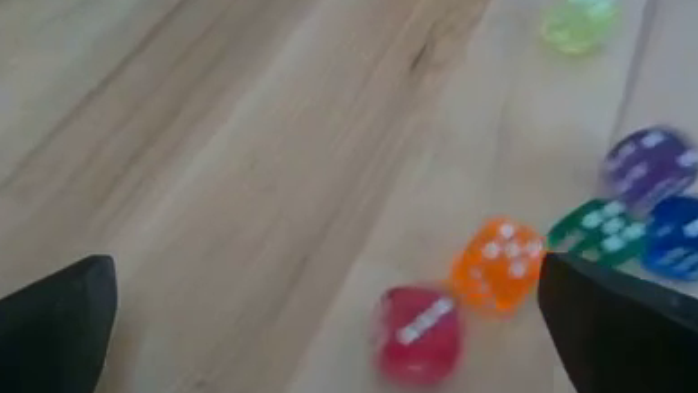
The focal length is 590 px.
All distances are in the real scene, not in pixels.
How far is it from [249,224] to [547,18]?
0.357 feet

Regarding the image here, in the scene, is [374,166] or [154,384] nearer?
[154,384]

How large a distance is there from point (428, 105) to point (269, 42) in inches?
1.82

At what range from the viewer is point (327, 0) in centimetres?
17.1

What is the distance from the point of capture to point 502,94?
0.525 feet

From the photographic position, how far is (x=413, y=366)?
109 millimetres

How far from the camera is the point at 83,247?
11.8cm

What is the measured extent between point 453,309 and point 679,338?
1.53 inches

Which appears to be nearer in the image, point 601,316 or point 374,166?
point 601,316

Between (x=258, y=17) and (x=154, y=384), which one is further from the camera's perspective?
(x=258, y=17)

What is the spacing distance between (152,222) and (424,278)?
0.060 metres

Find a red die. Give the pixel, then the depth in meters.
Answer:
[419, 334], 0.109 meters

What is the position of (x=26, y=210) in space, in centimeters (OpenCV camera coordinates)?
(-7.0, 0.3, 12.0)

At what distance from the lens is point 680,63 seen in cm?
17.7

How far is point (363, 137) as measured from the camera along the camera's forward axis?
0.475 feet

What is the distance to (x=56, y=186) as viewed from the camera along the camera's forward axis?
0.124 metres

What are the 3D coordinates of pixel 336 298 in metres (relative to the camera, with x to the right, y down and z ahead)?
(-0.003, 0.021, 0.121)

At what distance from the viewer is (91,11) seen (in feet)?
0.505
